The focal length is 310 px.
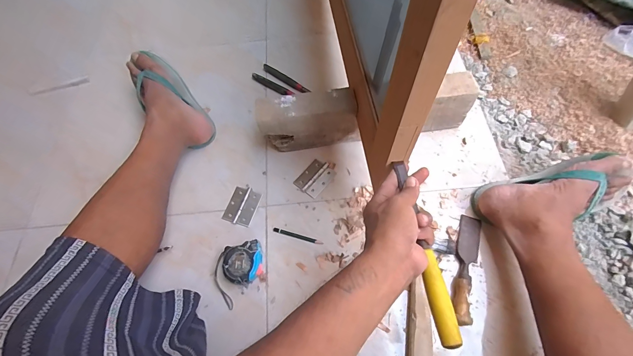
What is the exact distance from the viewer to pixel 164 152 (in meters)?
0.606

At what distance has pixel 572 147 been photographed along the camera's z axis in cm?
67.7

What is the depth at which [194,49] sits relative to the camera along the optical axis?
82.5cm

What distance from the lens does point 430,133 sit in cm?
70.2

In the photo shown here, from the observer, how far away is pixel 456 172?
0.652 meters

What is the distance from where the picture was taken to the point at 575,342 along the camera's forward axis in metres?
0.392

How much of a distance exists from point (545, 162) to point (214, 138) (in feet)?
2.371

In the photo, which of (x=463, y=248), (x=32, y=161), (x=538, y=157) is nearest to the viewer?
(x=463, y=248)

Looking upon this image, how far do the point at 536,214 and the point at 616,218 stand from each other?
0.217 metres

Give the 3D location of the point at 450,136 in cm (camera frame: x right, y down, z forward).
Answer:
(29.6, -9.1, 69.1)

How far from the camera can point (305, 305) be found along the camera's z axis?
33.3 centimetres

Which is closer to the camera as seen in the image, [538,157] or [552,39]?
[538,157]

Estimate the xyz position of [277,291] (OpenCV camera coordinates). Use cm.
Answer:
(-7.0, 20.5, 56.6)

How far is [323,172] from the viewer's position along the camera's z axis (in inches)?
25.97

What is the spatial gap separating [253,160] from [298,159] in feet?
0.330

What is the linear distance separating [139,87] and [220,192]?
30.8cm

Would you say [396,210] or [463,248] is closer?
[396,210]

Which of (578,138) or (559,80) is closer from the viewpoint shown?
(578,138)

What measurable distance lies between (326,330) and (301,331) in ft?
0.079

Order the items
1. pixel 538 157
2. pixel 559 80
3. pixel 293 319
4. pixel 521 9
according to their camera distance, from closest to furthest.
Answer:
pixel 293 319 < pixel 538 157 < pixel 559 80 < pixel 521 9

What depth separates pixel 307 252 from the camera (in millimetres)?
592

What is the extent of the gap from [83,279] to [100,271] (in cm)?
2.1

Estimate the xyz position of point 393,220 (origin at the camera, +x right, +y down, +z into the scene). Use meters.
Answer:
(0.088, 0.048, 0.358)
